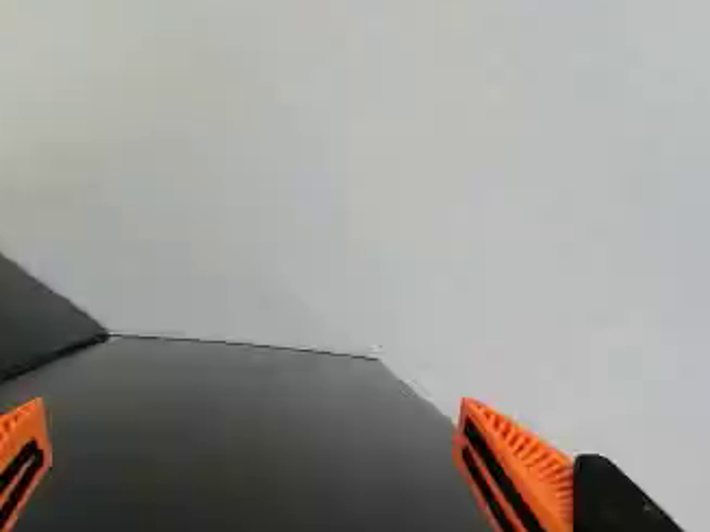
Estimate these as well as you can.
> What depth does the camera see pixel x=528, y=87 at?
It's roughly 964 millimeters from the lens.
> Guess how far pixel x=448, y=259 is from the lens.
940 millimeters or so.
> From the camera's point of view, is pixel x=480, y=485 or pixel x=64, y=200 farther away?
I think pixel x=64, y=200.
